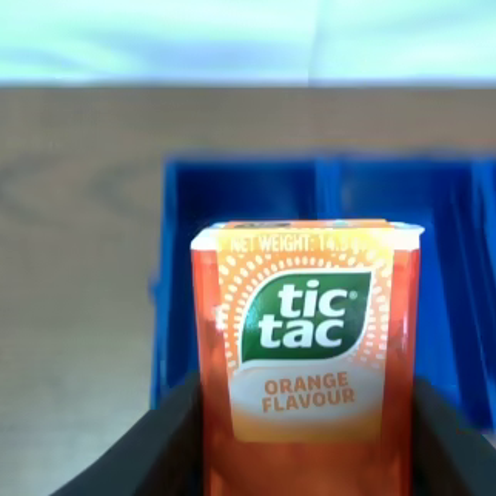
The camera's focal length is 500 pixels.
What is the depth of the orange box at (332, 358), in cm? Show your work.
True size ≈ 3.5 cm
Opposite edges: (201, 358), (413, 358)
Size in the image = 413 − 201 = 212 px
Distance = focal length × true size ÷ size in the image = 500 × 3.5 ÷ 212 = 8.3 cm
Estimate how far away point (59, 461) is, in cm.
30.4
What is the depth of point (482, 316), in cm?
30.5
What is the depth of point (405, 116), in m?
0.428
